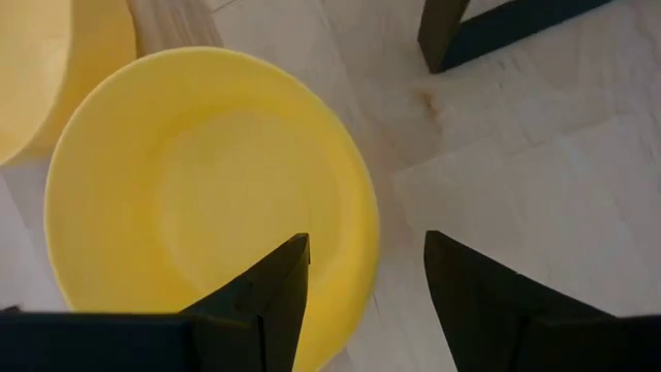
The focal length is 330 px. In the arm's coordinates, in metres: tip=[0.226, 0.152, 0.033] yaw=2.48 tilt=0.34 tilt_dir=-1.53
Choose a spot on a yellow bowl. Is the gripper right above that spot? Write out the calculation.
Yellow bowl: pixel (208, 165)
Going straight down, the gripper lands at: (369, 232)
Error right in the image ≈ -0.069 m
Error up in the image ≈ 0.024 m
Image right, in the arm's axes = (cos(yaw), sin(yaw)) = (cos(2.48), sin(2.48)) = (-0.789, 0.614)
Image up, in the arm's axes = (-sin(yaw), cos(yaw)) = (-0.614, -0.789)
Move = error right × image right + error up × image up = -0.069 × (-0.789, 0.614) + 0.024 × (-0.614, -0.789) = (0.040, -0.061) m
Target = tip + move = (0.226, 0.152) + (0.040, -0.061) = (0.266, 0.091) m
Distance to move = √(0.040² + (-0.061)²) = 0.073 m
Lined up (within 0.02 m)? 0.073 ≥ 0.02, so no
